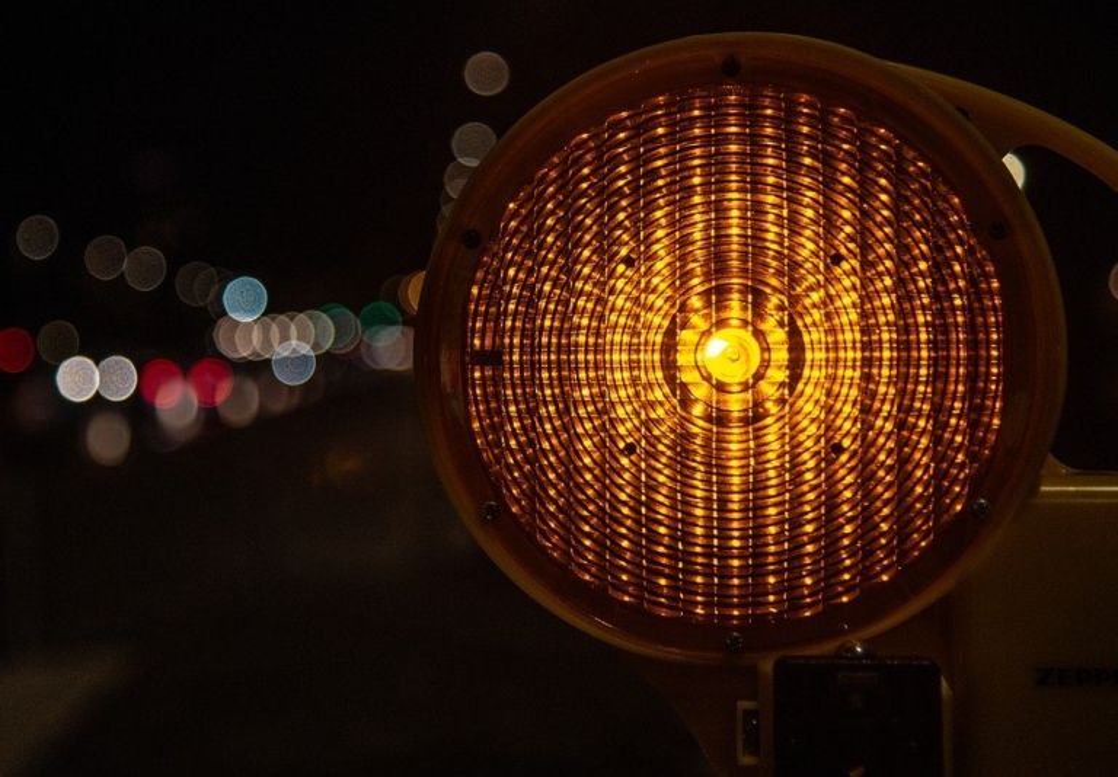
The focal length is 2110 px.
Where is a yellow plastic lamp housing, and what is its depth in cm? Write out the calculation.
Pixel: (740, 348)
Endpoints: (430, 435), (1050, 261)
Apparent size = √((1050 - 430)² + (435 - 261)²) = 644 px
Physical size ≈ 21.5 cm
Distance = focal length · physical size / apparent size = 2110 · 21.5 / 644 = 70.4 cm
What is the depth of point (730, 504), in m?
0.71
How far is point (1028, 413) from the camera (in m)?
0.68
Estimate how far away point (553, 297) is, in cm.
71.1
